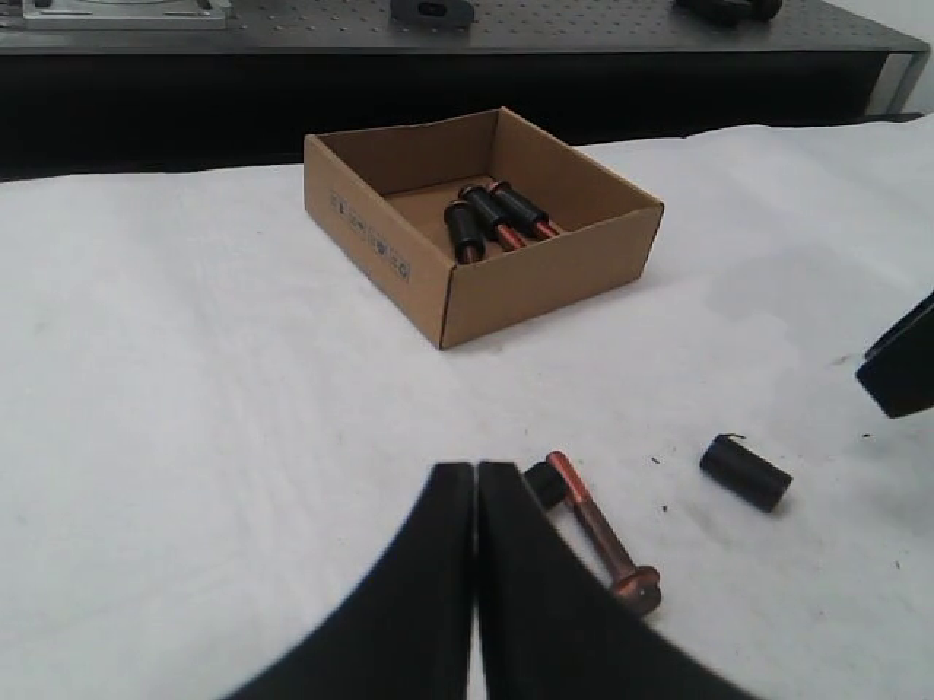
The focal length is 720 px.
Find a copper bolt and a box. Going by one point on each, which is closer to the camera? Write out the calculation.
Copper bolt: pixel (634, 584), depth ~ 24.8 cm
Box: pixel (491, 146), depth ~ 48.7 cm
Depths: 24.8 < 48.7
Closer: copper bolt
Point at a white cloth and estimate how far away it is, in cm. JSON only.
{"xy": [228, 416], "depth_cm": 29.5}
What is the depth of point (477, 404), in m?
0.32
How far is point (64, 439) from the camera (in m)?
0.27
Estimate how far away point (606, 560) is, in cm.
26.0
